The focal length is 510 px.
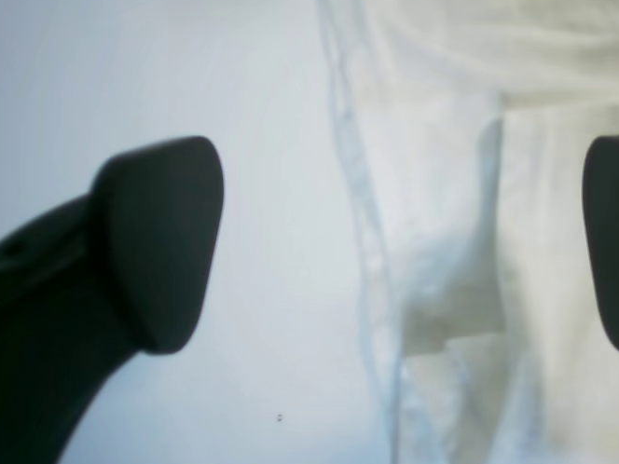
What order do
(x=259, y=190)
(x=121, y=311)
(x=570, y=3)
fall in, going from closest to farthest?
(x=121, y=311) → (x=570, y=3) → (x=259, y=190)

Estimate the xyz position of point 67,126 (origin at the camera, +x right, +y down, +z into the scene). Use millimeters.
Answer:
(-111, -51, 264)

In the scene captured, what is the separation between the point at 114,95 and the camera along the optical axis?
0.251m

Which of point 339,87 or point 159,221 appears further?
point 339,87

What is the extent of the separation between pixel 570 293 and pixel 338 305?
85 mm

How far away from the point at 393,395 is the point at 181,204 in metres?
0.125

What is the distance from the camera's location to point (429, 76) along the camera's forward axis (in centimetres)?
18.0

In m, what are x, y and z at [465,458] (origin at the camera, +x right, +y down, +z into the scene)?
(0.054, 0.079, 0.174)

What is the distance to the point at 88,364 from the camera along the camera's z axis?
0.078 metres

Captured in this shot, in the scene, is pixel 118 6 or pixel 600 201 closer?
pixel 600 201

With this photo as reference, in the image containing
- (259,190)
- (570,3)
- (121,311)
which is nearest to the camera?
(121,311)

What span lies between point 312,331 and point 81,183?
0.134 m

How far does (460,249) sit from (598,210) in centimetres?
9.1

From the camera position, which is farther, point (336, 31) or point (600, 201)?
point (336, 31)

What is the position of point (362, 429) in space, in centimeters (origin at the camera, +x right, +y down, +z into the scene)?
(2.0, 7.3, 19.3)

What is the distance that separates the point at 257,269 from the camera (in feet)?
0.705

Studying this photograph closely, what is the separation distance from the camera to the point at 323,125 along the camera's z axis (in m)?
0.200

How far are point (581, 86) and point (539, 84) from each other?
0.046 ft

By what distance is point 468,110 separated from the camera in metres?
0.173

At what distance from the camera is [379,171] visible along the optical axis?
7.45 inches

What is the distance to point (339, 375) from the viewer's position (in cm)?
19.7

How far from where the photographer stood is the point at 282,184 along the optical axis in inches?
8.23

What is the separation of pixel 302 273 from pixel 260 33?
10.1 cm
